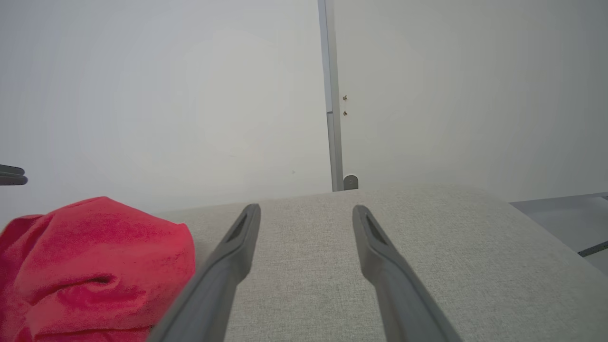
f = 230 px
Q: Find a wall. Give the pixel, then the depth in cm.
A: (166, 95), 55.0cm
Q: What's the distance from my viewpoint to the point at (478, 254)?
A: 25.7cm or so.
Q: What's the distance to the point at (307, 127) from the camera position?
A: The point at (307, 127) sits about 59.2cm away.
